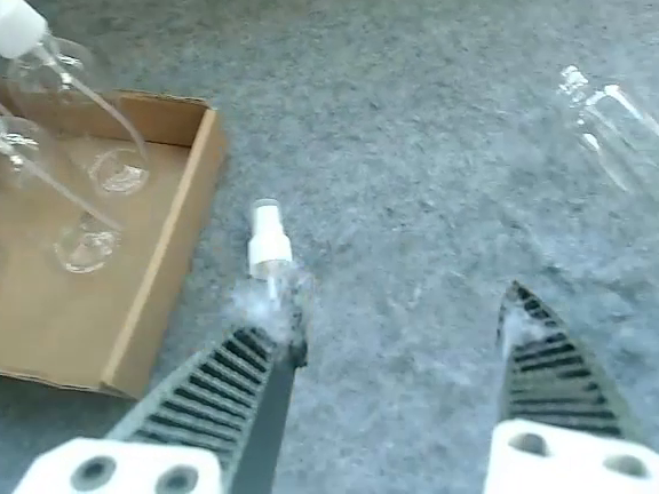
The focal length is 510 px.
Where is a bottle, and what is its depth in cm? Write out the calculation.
Pixel: (55, 79)
Edges: (19, 108), (81, 47)
Size in pixels = √((81 − 19)² + (108 − 47)²) = 87 px
Actual size ≈ 4.0 cm
Distance from the camera = focal length × actual size ÷ size in pixels = 510 × 4.0 ÷ 87 = 23.4 cm
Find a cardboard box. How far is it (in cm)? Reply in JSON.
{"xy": [61, 328], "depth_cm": 26.7}
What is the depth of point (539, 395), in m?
0.09
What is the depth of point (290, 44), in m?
0.36
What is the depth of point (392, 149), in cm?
31.2
